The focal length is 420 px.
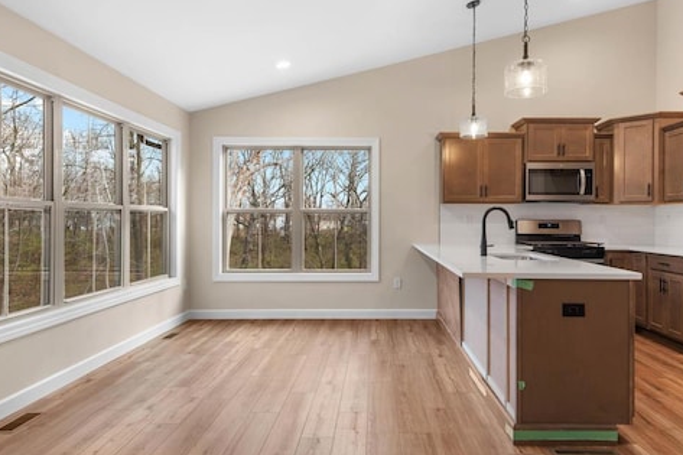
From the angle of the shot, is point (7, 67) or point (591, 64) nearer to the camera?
point (7, 67)

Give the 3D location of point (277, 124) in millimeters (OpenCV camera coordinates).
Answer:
(-751, -1244, 5166)

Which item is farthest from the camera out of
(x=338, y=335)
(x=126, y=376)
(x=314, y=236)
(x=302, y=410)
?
(x=314, y=236)

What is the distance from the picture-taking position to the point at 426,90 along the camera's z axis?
504 cm

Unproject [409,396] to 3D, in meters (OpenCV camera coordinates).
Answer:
(0.46, 1.13, 2.80)

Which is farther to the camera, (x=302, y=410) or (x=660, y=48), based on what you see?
(x=660, y=48)

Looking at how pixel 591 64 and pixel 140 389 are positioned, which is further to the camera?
pixel 591 64

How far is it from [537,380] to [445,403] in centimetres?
70

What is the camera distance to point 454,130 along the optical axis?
4.99 metres

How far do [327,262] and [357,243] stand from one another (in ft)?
1.45

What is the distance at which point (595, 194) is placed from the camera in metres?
4.54

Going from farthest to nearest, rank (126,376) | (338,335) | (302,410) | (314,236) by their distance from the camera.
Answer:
(314,236) > (338,335) > (126,376) > (302,410)

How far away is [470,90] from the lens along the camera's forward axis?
197 inches

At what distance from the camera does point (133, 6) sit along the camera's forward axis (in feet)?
9.65

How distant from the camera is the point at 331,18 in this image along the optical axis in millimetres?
3559

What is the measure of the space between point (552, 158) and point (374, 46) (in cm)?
231

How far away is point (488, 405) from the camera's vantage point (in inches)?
103

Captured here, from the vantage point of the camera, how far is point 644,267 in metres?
4.16

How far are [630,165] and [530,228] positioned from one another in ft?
4.11

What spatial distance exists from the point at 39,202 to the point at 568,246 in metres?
4.75

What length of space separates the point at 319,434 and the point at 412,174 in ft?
11.1

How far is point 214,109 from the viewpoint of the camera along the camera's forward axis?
525 cm

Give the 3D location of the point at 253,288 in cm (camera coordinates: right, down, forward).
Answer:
(-104, 73, 520)
